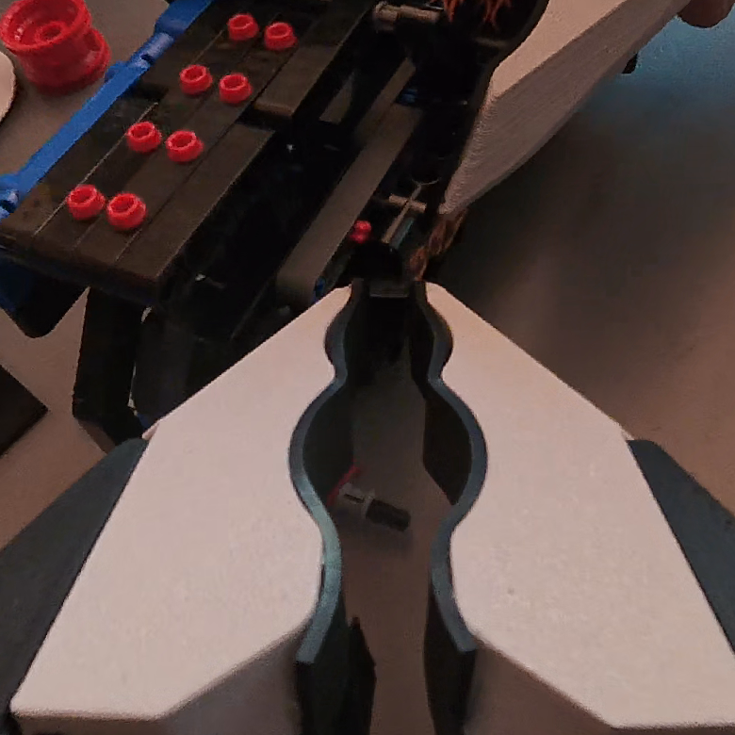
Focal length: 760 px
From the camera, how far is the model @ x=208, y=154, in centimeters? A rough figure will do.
13 centimeters
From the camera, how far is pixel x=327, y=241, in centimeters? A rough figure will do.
14 centimeters
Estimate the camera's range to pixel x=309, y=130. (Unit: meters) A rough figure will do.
0.14 meters
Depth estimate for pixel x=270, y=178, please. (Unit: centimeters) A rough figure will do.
13 centimeters
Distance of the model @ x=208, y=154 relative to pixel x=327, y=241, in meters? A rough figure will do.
0.03 meters
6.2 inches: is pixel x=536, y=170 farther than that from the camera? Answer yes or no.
yes
